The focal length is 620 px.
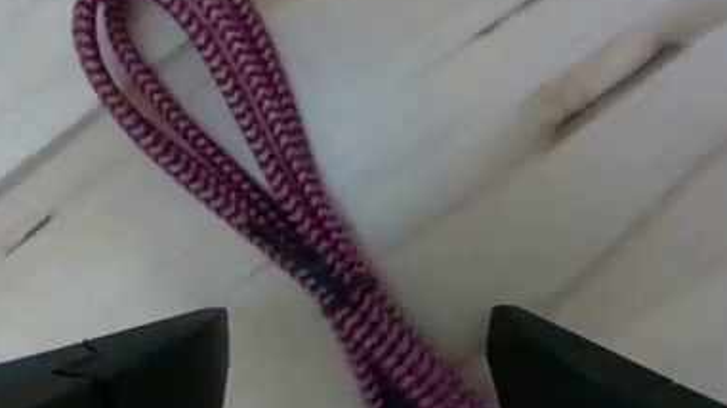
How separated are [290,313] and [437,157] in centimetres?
3.9

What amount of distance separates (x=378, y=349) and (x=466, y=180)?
0.033m

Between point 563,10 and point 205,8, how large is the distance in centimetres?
6.2

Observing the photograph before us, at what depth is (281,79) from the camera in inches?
4.33

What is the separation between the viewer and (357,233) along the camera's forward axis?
112mm

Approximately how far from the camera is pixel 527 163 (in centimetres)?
11.0

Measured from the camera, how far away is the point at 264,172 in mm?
110

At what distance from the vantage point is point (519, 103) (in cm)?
11.0

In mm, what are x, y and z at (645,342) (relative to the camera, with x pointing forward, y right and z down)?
(109, 47, 24)

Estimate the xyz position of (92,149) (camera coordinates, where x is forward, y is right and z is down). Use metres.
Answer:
(0.115, -0.052, -0.011)

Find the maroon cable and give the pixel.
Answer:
[241,92]

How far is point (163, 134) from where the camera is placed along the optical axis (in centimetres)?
11.1

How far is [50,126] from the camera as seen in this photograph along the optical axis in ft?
0.378

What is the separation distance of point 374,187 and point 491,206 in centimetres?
2.0

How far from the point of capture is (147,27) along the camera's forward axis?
11.3cm
